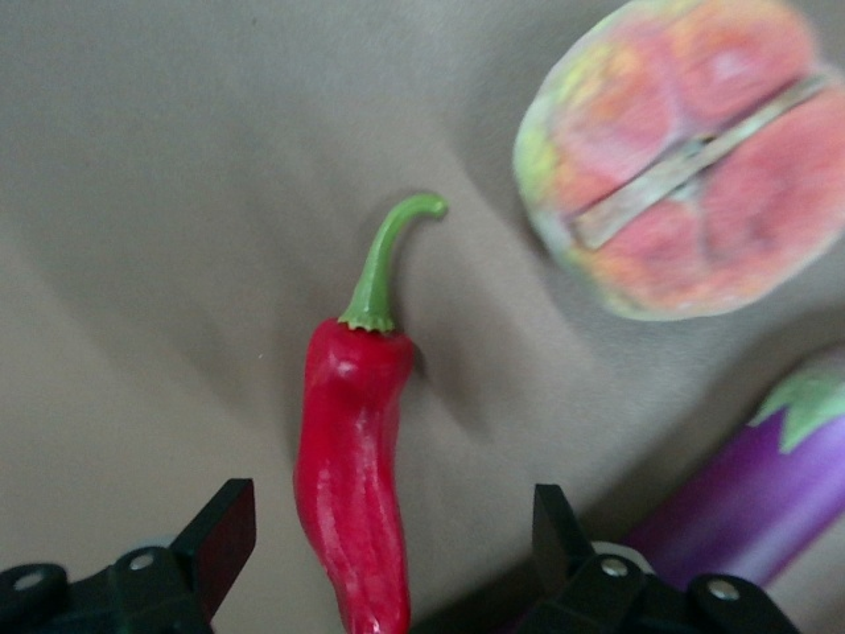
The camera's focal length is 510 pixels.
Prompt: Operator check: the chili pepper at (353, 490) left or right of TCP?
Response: left

